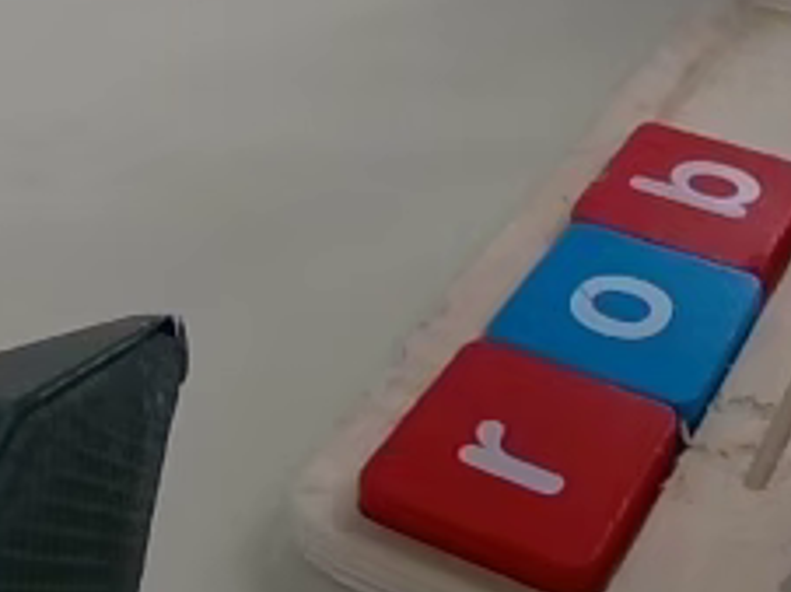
The width of the blue block seen at 645,317 is 3.4cm.
